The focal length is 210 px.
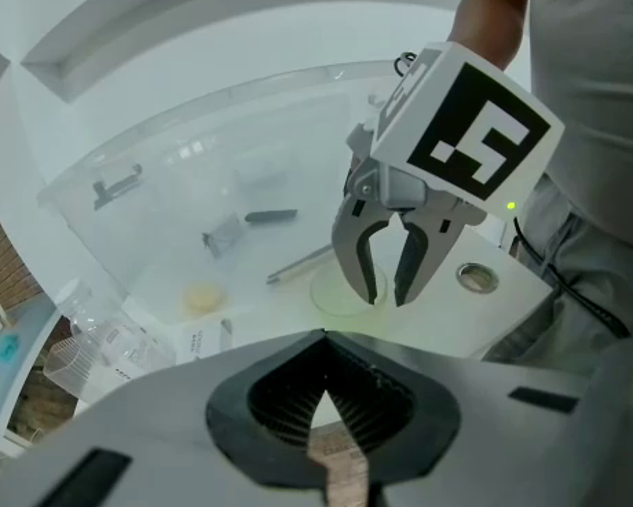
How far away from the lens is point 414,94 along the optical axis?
6.4 centimetres

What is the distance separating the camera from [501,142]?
0.07m

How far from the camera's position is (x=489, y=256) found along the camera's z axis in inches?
11.85

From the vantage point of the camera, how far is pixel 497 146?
0.220 feet

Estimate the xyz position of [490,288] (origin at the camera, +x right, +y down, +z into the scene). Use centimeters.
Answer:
(26.0, 6.0, 25.7)

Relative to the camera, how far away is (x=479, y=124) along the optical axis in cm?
6.3

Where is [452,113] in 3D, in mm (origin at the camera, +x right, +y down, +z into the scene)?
(56, -57, 64)

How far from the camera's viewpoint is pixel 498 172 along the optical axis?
76mm

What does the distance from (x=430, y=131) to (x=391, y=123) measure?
18mm

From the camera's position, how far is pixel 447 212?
0.13 metres

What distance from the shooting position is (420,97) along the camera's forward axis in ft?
0.21

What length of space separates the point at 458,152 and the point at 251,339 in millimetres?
317

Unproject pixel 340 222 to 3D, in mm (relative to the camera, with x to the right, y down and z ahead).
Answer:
(18, -23, 154)

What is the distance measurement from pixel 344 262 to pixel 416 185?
9.5 centimetres

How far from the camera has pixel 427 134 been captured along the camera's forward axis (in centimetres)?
7.5

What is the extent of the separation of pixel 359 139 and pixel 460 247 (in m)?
0.31

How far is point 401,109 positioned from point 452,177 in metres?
0.04
